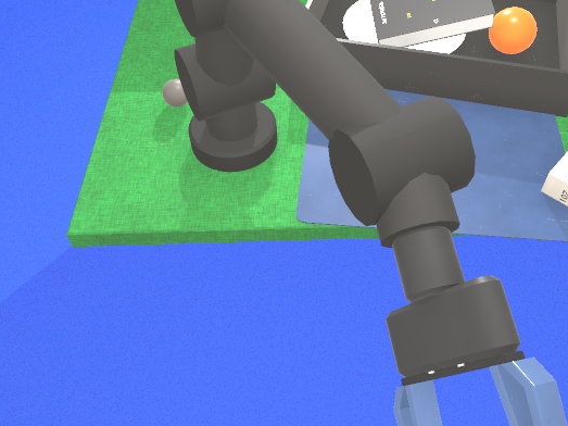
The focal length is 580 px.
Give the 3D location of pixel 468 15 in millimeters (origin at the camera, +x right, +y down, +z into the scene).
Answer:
(270, -288, 825)

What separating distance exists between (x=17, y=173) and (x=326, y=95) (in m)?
1.768

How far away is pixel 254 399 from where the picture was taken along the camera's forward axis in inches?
58.84

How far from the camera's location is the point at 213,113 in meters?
0.690

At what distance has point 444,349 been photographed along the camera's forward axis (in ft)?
1.466

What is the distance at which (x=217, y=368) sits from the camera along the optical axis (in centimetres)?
154.7

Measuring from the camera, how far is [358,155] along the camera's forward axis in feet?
1.536

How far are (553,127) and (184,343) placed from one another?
3.695 ft

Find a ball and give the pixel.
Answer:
[174, 94]

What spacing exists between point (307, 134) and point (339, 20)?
0.908ft

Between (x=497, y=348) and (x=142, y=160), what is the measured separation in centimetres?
53.2

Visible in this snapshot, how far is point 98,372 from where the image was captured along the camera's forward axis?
1559mm

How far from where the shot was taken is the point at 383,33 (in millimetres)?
853

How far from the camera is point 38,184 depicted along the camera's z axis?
6.448 feet

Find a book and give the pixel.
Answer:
(430, 2)

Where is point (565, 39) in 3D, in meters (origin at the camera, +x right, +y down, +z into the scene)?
(0.430, -0.264, 0.858)
